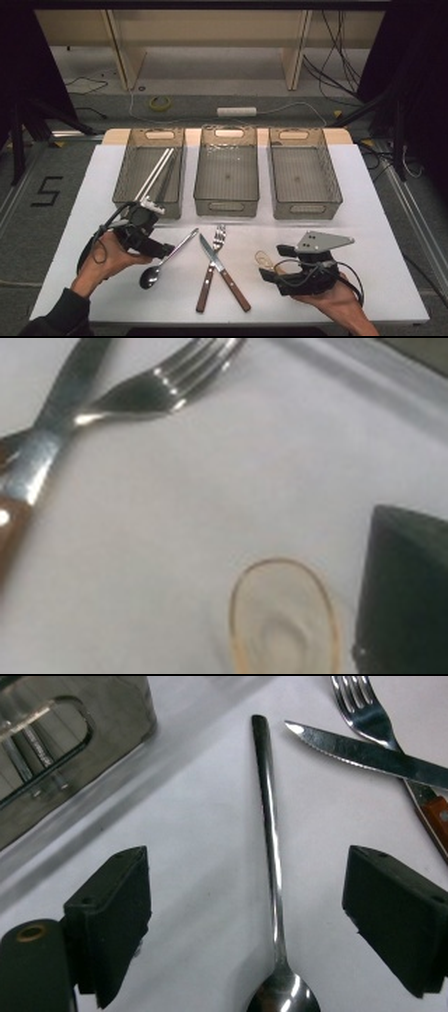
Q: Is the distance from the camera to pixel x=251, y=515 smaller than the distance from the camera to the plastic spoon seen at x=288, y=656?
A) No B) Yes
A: A
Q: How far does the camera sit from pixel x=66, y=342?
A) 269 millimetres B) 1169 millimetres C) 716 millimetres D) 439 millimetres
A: A
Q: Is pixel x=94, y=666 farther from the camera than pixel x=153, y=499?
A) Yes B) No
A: B
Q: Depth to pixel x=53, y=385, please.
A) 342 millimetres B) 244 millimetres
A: B
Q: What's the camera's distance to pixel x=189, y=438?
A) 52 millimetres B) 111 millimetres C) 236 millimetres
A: C
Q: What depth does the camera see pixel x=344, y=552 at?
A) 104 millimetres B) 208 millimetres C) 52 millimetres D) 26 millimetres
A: B
